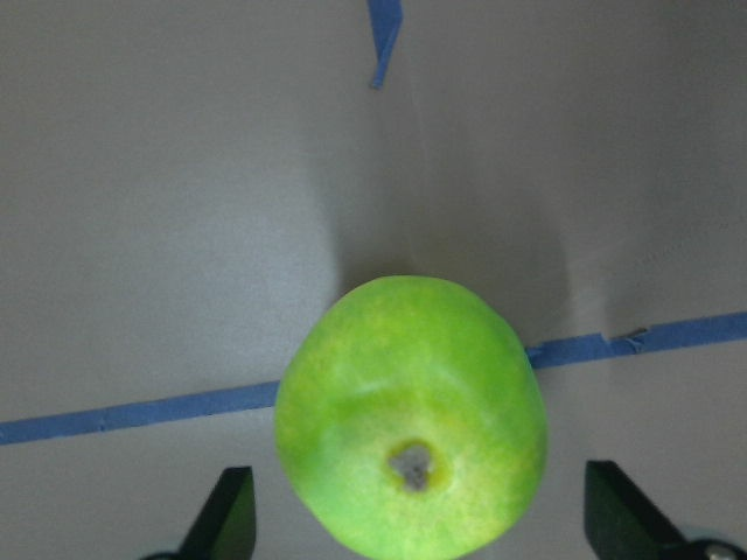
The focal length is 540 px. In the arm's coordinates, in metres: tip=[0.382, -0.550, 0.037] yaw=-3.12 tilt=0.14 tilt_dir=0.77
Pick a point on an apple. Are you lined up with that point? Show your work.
Apple: at (411, 425)
Going straight down, the gripper lands at: (415, 475)
Gap right in the picture ≈ 0.001 m
Gap up in the picture ≈ 0.028 m
Picture right, in the arm's axes = (cos(yaw), sin(yaw)) = (cos(-3.12), sin(-3.12)) = (-1.000, -0.022)
Picture up, in the arm's axes = (-sin(yaw), cos(yaw)) = (0.022, -1.000)
Move = gap right · picture right + gap up · picture up = 0.001 · (-1.000, -0.022) + 0.028 · (0.022, -1.000) = (0.000, -0.028) m
Target = tip + move = (0.382, -0.550) + (0.000, -0.028) = (0.382, -0.578) m
Length of the move = √(0.000² + (-0.028)²) = 0.028 m
Lined up (within 0.02 m)? 0.028 ≥ 0.02, so no
